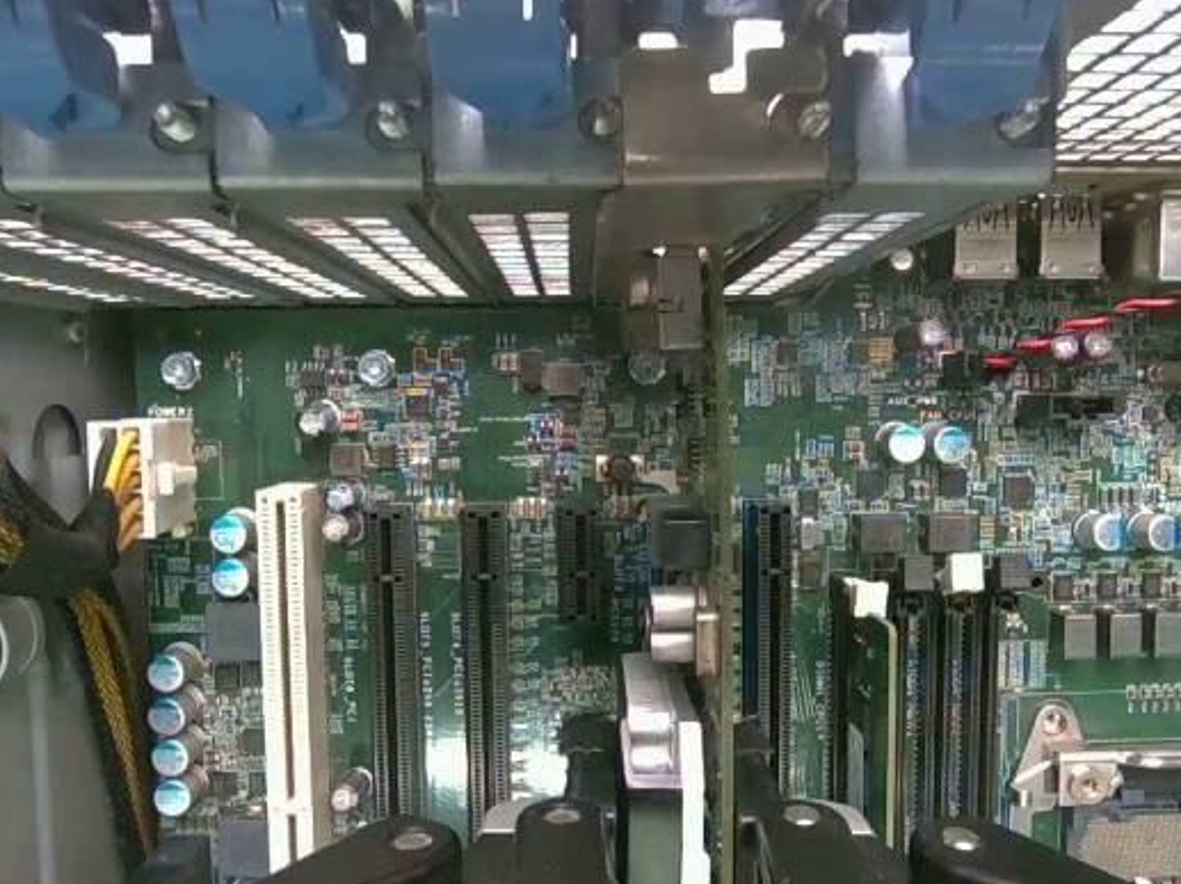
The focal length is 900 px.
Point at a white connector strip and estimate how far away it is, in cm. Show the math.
Position in the image: (286, 508)
Opposite edges: (264, 676), (325, 674)
Size in pixels = sqrt((325 - 264)**2 + (676 - 674)**2) = 61 px
Real size ~ 1.3 cm
Depth = focal length * real size / size in pixels = 900 * 1.3 / 61 = 19.2 cm
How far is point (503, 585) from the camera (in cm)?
19.7
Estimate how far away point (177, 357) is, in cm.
19.1
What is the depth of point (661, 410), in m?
0.197
